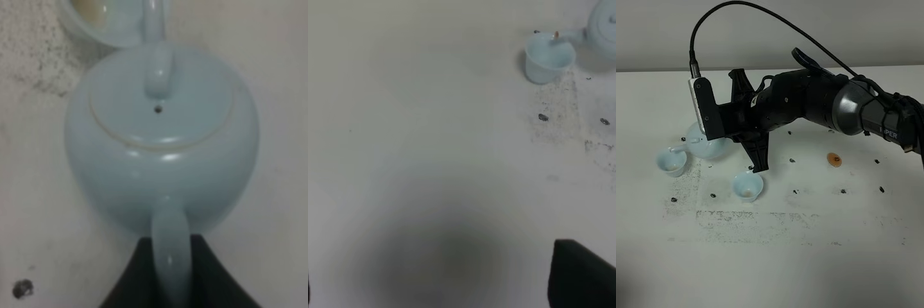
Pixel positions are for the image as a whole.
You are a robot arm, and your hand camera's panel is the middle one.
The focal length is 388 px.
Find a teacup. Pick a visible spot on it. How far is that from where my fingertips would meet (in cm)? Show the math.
Where the fingertips would meet: pixel (434, 251), depth ≈ 12.4 cm
Teacup: pixel (547, 56), depth ≈ 47.8 cm
Ahead = object depth - fingertip depth = 47.8 - 12.4 = 35.4 cm
Right of the fingertips ≈ 14.8 cm
Down from the fingertips ≈ -15.2 cm
Straight-line distance = √(ahead² + right² + down²) = √(35.4² + 14.8² + (-15.2)²) = 41.3 cm
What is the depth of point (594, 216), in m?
0.391
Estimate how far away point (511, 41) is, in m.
0.520
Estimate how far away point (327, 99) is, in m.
0.439
